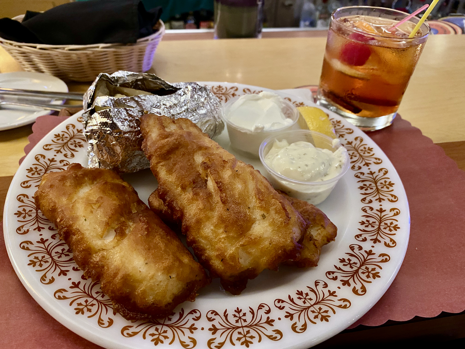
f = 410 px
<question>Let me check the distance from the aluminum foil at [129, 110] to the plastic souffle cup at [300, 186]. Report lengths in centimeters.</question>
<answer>About 13 centimeters.</answer>
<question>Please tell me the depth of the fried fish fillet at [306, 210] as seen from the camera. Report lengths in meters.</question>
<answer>0.27 meters or so.</answer>
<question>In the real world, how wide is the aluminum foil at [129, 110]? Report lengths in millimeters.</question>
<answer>I'd say 98 millimeters.</answer>
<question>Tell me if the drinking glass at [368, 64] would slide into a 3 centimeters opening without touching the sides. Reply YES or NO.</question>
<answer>NO</answer>
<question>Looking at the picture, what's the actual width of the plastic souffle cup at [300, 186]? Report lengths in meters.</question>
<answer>It's about 0.06 meters across.</answer>
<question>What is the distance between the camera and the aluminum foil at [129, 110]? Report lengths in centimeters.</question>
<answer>The depth is 30 centimeters.</answer>
